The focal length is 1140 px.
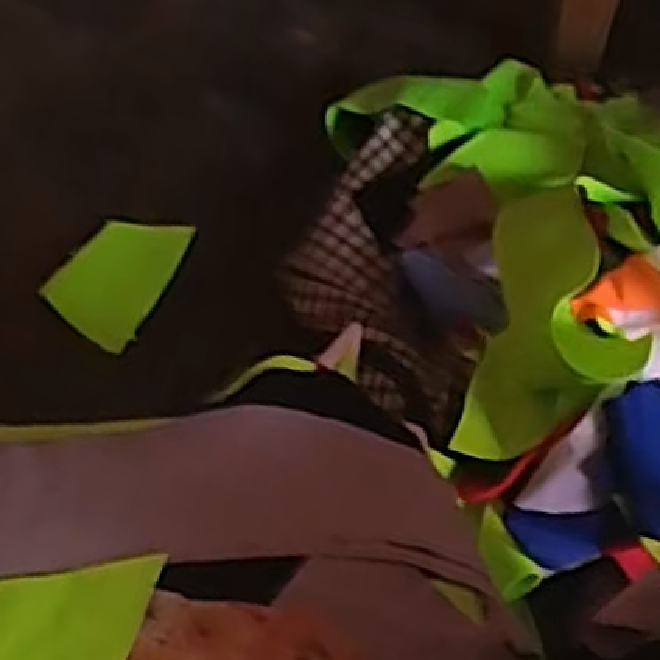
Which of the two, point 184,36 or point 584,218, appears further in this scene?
point 184,36

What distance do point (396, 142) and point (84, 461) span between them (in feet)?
1.693

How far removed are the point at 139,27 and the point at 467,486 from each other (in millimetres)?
595

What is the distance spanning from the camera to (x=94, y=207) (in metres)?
1.133

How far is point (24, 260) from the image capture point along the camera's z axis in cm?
111.1

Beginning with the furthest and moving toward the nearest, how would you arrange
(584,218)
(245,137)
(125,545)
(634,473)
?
1. (245,137)
2. (584,218)
3. (634,473)
4. (125,545)

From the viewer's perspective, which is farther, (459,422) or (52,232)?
(52,232)

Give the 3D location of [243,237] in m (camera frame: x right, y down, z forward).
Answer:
(-0.086, -0.090, 1.157)

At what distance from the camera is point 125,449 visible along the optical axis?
2.061 ft

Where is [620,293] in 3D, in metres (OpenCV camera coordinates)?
(0.223, -0.026, 0.908)

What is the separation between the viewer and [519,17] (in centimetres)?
118.2

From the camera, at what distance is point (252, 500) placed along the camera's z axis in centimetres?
62.2

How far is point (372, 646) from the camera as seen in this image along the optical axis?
0.558 metres

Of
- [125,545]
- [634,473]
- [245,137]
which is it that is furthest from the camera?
[245,137]

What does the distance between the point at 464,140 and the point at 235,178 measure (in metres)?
0.237

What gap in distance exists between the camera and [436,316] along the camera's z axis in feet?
3.080

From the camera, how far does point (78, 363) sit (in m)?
1.083

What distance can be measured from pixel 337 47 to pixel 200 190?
19.8 centimetres

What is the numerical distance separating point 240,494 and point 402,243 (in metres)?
0.411

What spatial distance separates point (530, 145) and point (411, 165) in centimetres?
10.2

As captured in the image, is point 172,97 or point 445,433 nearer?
point 445,433

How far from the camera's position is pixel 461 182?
0.991 meters

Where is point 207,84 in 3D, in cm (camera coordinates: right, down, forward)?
(-12.0, -23.5, 115.3)
